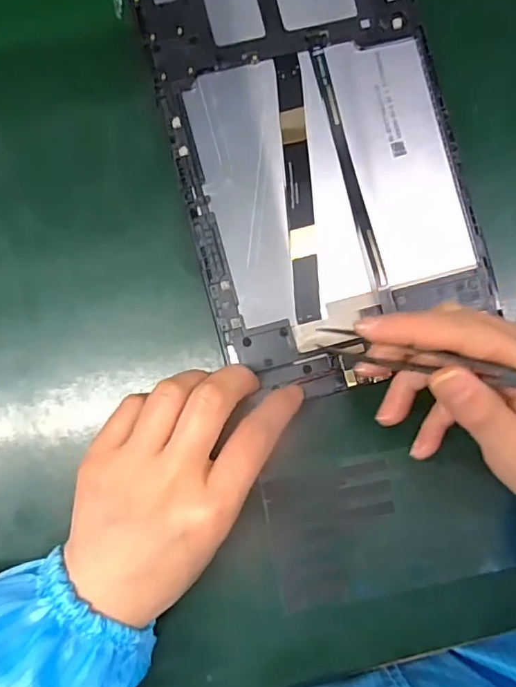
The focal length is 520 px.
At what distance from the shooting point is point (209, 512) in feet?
0.74

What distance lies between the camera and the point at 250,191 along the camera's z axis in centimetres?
28.5

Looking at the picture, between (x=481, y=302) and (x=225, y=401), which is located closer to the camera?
(x=225, y=401)

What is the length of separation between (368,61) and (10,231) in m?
0.22

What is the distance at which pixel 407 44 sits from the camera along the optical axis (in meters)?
0.29

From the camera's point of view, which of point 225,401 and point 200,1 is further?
point 200,1

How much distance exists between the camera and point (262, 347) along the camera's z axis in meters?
0.28

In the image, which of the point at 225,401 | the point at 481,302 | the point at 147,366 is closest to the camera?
the point at 225,401

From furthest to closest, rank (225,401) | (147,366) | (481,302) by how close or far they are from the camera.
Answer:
(147,366) > (481,302) > (225,401)

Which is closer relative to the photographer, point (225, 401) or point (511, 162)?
point (225, 401)

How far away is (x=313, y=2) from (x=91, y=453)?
0.871ft

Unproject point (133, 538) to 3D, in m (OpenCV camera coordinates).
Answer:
(-0.055, 0.087, 0.229)

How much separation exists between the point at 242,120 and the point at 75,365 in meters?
0.17

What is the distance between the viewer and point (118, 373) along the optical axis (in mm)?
305

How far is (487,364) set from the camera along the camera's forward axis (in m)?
0.21

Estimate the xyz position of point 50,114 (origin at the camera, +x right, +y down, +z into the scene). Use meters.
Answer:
(-0.120, -0.132, 0.318)

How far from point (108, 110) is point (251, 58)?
0.289 feet

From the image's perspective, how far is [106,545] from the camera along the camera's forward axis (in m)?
0.23

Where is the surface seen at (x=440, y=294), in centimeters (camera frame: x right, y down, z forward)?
(10.0, -2.6, 28.0)

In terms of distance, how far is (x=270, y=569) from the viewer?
29.1cm

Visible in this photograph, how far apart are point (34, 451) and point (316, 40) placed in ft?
0.91

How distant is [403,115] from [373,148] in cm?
2.6

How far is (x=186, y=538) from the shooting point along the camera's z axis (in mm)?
225
